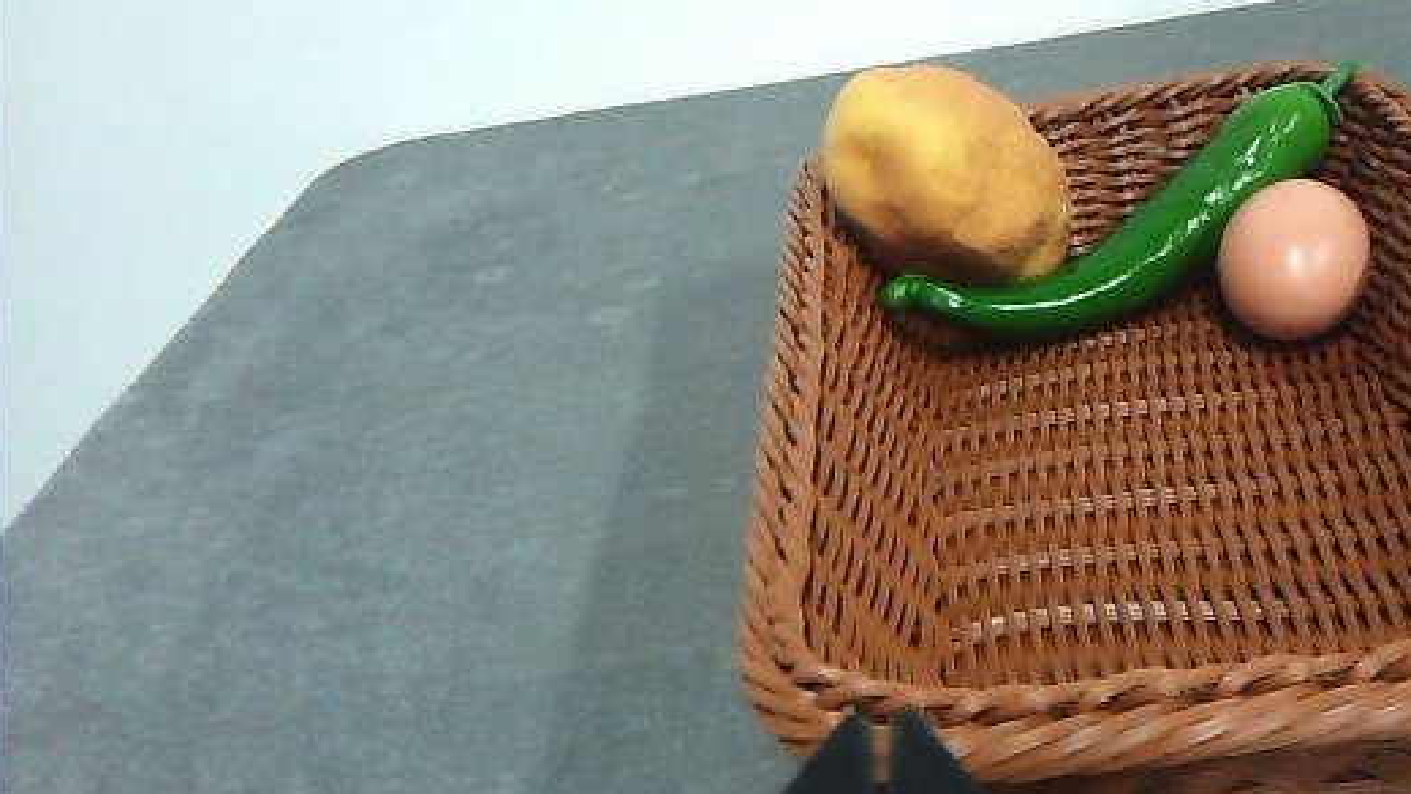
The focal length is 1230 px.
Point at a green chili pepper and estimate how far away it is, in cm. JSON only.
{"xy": [1270, 140], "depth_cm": 38.9}
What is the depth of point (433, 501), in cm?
38.8
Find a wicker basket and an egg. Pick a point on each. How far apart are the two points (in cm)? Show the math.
Wicker basket: pixel (1183, 572), depth ≈ 30.0 cm
Egg: pixel (1292, 254), depth ≈ 35.2 cm
Offset across the image ≈ 9.6 cm
Depth offset = 35.2 − 30.0 = 5.2 cm
Straight-line distance = √(offset across the image² + depth offset²) = √(9.6² + 5.2²) = 10.9 cm
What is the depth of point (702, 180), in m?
0.59
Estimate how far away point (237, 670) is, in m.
0.33
